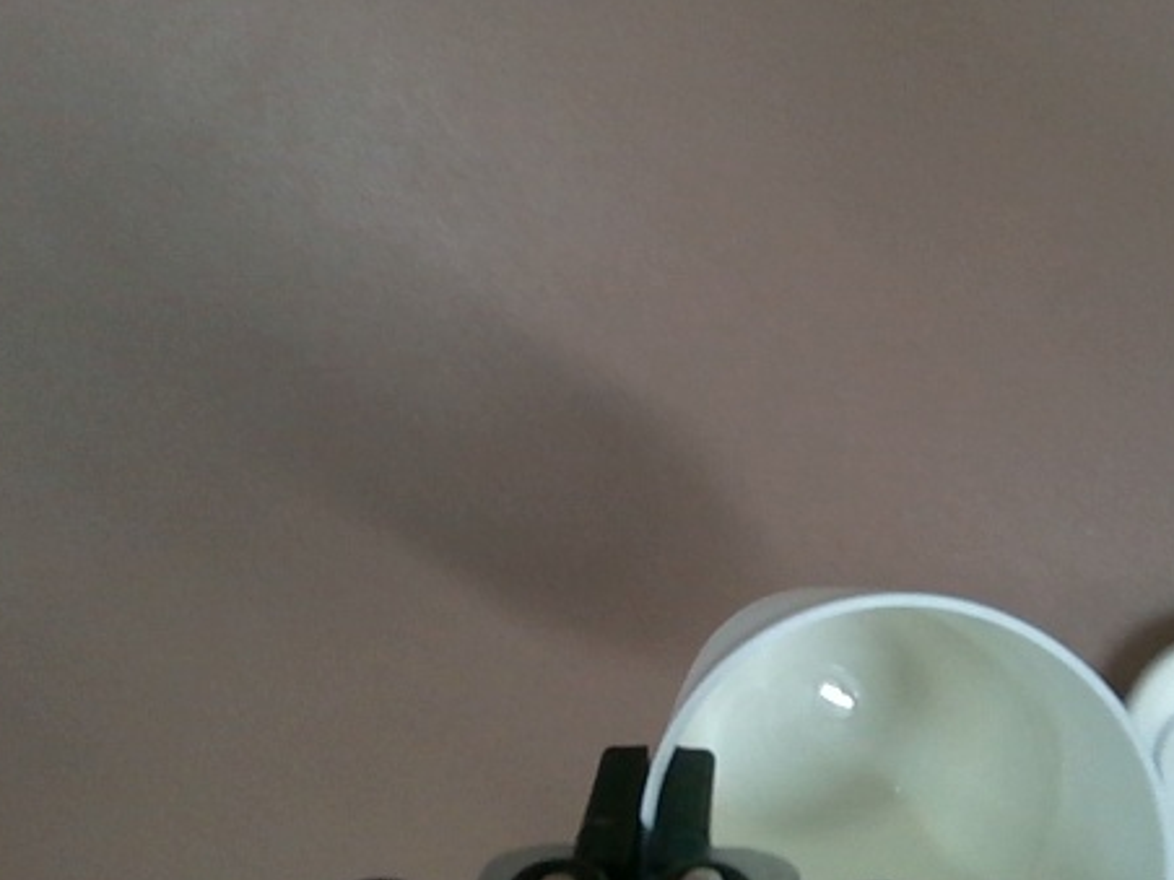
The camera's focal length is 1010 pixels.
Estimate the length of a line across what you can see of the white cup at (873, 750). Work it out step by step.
Actual size ≈ 7.3 cm
Opposite edges: (685, 692), (1168, 843)
Size in pixels = √((1168 - 685)² + (843 - 692)²) = 506 px
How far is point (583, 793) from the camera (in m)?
0.315
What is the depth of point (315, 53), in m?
0.308
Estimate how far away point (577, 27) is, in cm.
30.5
